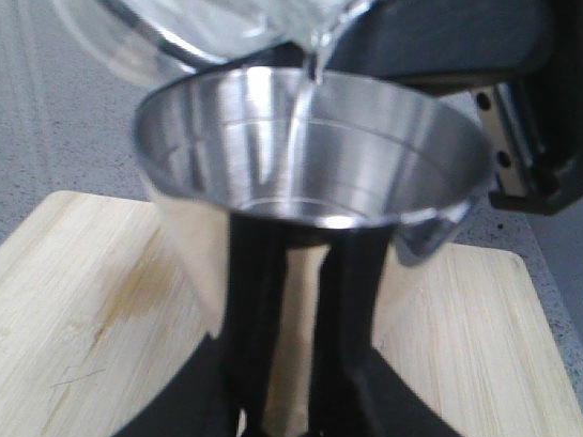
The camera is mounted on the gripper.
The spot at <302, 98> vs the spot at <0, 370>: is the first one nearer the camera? Yes
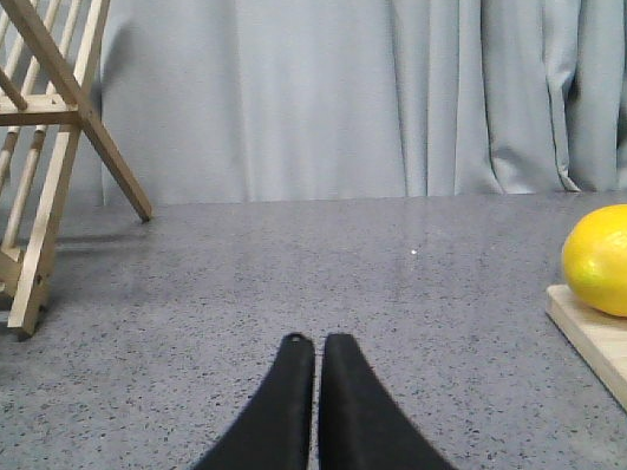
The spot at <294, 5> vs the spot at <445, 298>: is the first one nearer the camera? No
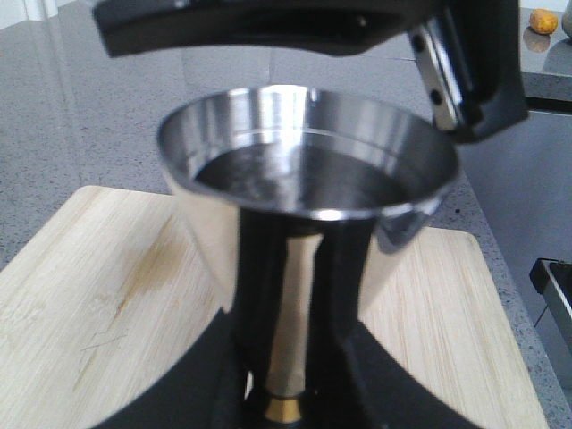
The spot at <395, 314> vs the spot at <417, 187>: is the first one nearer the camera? No
